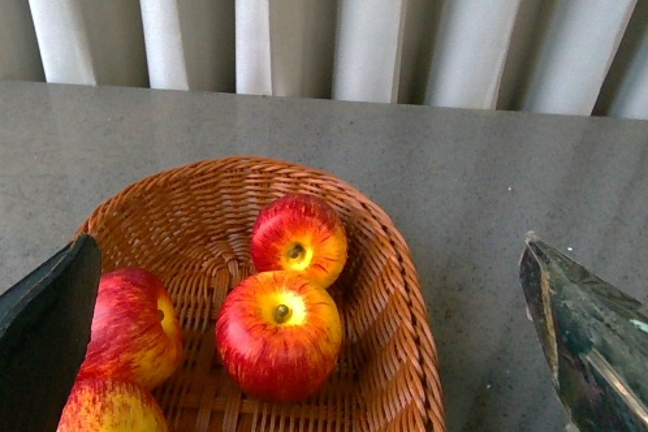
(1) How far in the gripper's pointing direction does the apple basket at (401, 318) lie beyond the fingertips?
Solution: around 13.4 cm
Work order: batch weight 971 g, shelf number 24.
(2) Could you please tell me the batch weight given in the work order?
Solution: 971 g
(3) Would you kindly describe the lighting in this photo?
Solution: The scene is lit by soft, fairly even light.
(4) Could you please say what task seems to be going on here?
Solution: The gripper seems to be picking up or placing fruit at a basket.
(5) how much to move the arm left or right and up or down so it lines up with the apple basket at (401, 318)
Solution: 7.5 cm to the right, then 17.0 cm down
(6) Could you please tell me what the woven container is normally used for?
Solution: Holding or carrying items
